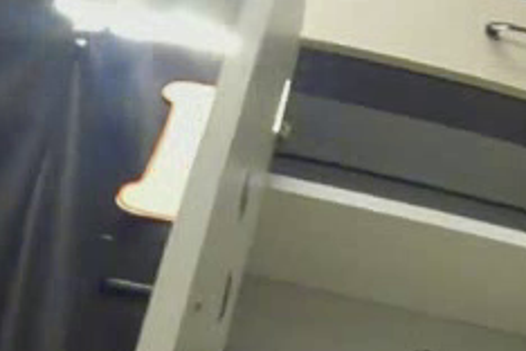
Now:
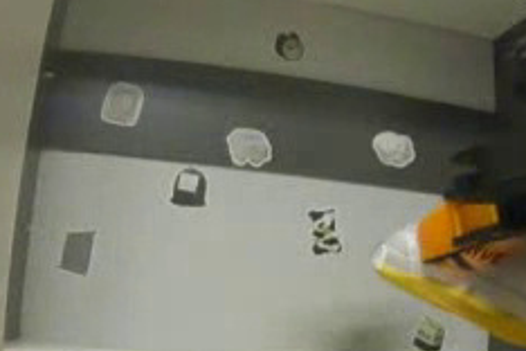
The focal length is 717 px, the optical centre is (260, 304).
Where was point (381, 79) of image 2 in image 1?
out of view
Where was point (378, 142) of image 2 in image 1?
out of view
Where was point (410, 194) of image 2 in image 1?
out of view
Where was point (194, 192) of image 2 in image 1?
out of view
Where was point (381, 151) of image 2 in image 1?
out of view
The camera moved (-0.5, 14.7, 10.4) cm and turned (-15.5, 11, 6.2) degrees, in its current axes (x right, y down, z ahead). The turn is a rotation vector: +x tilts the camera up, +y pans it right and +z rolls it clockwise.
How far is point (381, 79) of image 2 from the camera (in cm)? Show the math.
In image 1: out of view, so can't triangulate
Depth by eye ≈ 71.1 cm
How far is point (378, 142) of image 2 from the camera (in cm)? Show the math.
In image 1: out of view, so can't triangulate
Depth by eye ≈ 71.8 cm
